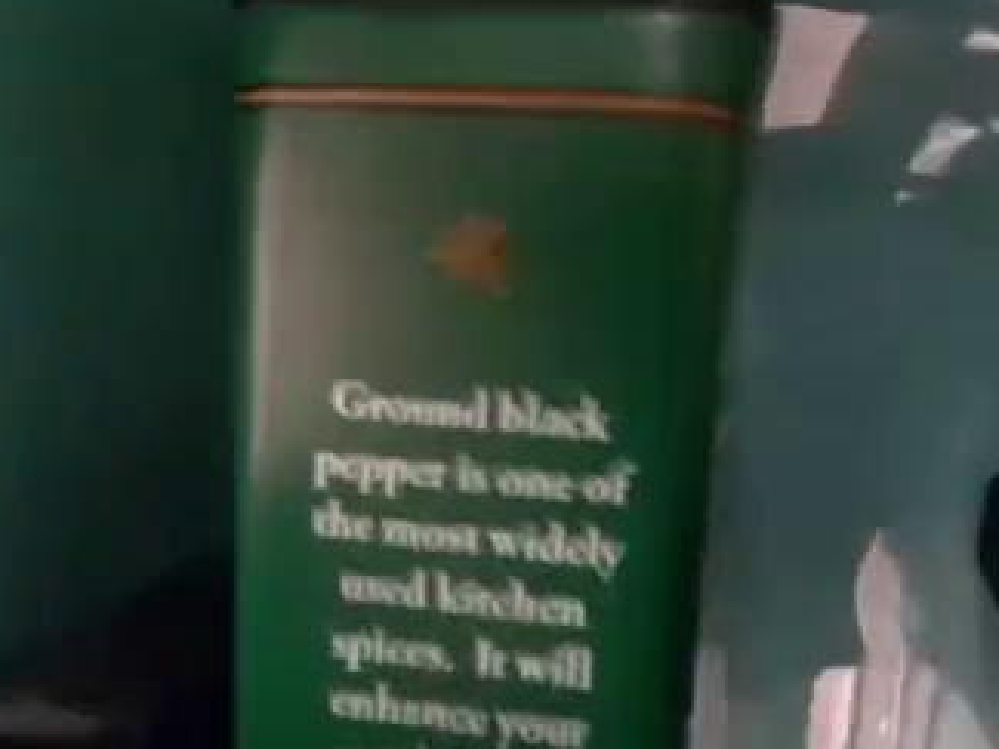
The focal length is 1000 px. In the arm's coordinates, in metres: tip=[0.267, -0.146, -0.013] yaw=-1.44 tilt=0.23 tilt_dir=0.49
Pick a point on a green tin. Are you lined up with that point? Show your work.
Green tin: pixel (497, 405)
Where the gripper would land: (704, 525)
Offset right in the image ≈ -0.013 m
Offset up in the image ≈ 0.022 m
Image right, in the arm's axes = (cos(yaw), sin(yaw)) = (cos(-1.44), sin(-1.44)) = (0.130, -0.991)
Image up, in the arm's axes = (-sin(yaw), cos(yaw)) = (0.991, 0.130)
Move = offset right × image right + offset up × image up = -0.013 × (0.130, -0.991) + 0.022 × (0.991, 0.130) = (0.020, 0.016) m
Target = tip + move = (0.267, -0.146) + (0.020, 0.016) = (0.287, -0.130) m
Distance to move = √(0.020² + 0.016²) = 0.026 m
Lined up (within 0.02 m)? 0.026 ≥ 0.02, so no
